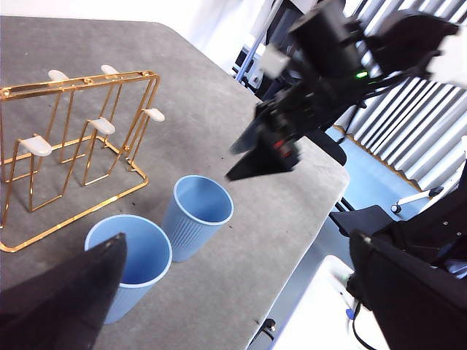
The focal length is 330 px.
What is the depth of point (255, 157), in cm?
39.5
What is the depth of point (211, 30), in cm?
138.5
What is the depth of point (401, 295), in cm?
9.9
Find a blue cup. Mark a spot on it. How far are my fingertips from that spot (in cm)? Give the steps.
Where the fingertips would meet: pixel (238, 242), depth: about 13.3 cm
Blue cup: pixel (200, 208), depth: about 47.4 cm
Ahead = object depth - fingertip depth = 47.4 - 13.3 = 34.1 cm
Right of the fingertips: about -5.5 cm
Down from the fingertips: about 2.0 cm
Distance = sqrt(ahead^2 + right^2 + down^2) = sqrt(34.1^2 + (-5.5)^2 + 2.0^2) = 34.6 cm
